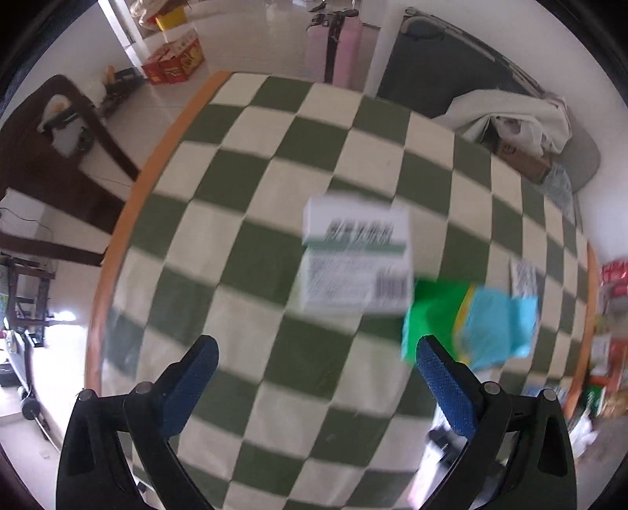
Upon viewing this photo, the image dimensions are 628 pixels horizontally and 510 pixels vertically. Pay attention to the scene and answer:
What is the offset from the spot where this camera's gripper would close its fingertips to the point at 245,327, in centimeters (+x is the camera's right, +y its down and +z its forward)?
(-7.5, 3.0, 11.3)

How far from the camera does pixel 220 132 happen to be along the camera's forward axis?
28.2 cm

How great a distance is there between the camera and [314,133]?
0.947 ft

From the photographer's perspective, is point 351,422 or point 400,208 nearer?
point 351,422

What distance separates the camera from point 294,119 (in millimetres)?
291

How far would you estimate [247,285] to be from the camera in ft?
0.825

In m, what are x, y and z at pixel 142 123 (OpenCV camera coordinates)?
(-1.177, -0.972, 1.090)

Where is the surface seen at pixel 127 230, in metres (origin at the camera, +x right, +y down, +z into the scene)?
(-0.257, -0.049, 0.252)

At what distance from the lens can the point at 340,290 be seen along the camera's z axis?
25.6 cm

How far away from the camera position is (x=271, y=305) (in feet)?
0.818

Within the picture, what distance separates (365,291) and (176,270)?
0.714ft

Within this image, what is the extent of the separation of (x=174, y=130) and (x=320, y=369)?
0.393 metres

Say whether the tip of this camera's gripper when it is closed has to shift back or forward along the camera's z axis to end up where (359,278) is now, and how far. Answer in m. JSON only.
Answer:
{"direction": "forward", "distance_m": 0.129}

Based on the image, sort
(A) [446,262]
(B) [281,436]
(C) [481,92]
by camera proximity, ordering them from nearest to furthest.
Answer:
1. (B) [281,436]
2. (A) [446,262]
3. (C) [481,92]

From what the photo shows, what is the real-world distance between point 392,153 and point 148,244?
0.343 metres

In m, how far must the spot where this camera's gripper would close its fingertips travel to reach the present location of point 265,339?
0.131

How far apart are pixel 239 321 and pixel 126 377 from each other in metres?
0.192

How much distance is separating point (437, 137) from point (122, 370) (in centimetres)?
57.0

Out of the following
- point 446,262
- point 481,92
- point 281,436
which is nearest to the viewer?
point 281,436

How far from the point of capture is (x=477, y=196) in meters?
0.292

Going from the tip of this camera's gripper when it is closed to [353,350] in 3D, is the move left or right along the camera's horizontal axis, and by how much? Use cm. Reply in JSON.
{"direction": "right", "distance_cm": 4.1}

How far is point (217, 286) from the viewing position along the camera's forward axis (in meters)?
0.249

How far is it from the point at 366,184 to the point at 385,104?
167mm

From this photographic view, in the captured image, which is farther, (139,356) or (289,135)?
(289,135)

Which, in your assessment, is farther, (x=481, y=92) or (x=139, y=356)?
(x=481, y=92)

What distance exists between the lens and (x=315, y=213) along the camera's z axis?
0.884 ft

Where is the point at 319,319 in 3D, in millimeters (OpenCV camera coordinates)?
(4, 56, 250)
